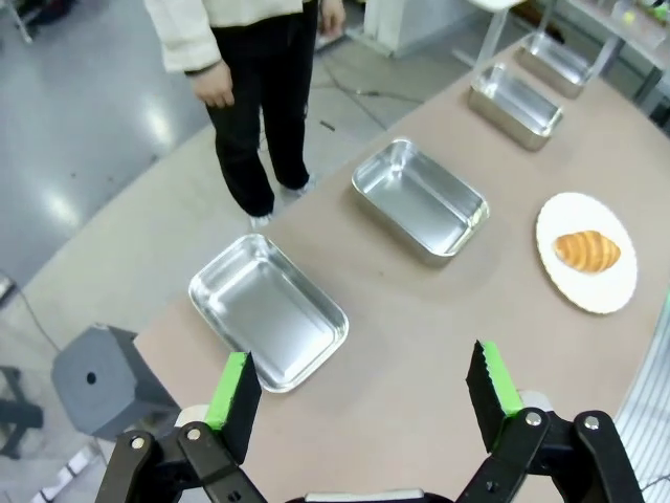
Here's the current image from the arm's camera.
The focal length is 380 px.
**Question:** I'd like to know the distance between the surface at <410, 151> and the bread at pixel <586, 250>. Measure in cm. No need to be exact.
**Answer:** My estimate is 32 cm.

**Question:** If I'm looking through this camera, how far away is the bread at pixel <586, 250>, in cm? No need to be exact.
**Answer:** The bread at pixel <586, 250> sits about 51 cm away.

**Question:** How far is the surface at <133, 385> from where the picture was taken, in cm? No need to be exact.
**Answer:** The camera is 84 cm from the surface at <133, 385>.

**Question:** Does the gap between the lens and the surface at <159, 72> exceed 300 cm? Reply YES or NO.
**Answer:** NO

